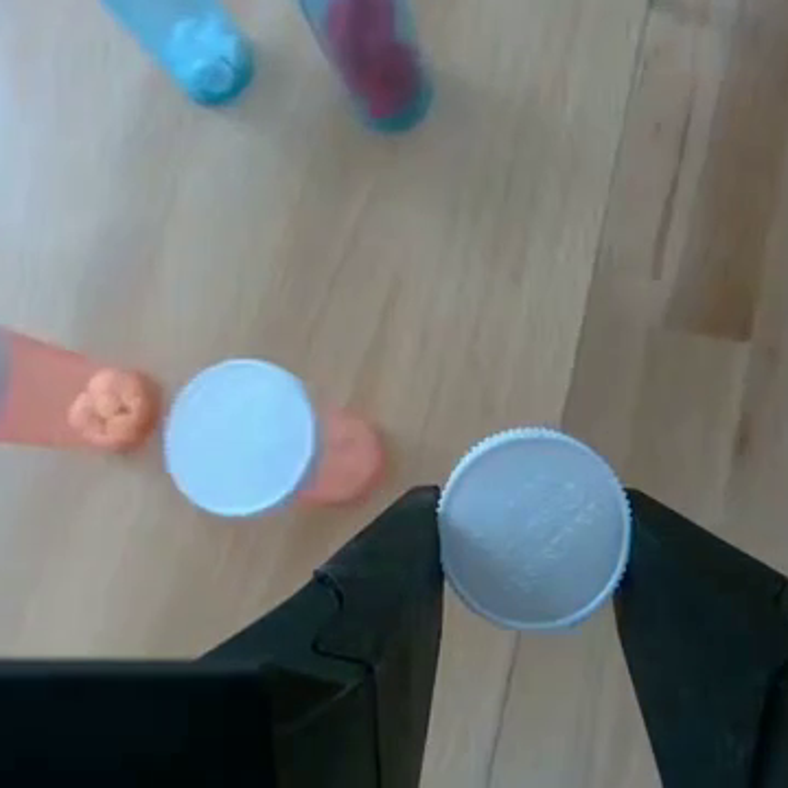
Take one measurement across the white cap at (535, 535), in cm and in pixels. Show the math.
Real size ~ 2.7 cm
Edge pixels: (535, 427), (535, 629)
Size in the image = 629 - 427 = 202 px
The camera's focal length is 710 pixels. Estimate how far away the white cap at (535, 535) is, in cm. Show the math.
Depth = focal length * real size / size in the image = 710 * 2.7 / 202 = 9.5 cm
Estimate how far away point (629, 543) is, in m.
0.093
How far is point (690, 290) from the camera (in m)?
0.317
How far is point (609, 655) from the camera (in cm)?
30.0
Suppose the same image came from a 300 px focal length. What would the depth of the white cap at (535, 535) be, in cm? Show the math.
Depth = focal length * real size / size in the image = 300 * 2.7 / 202 = 4.0 cm
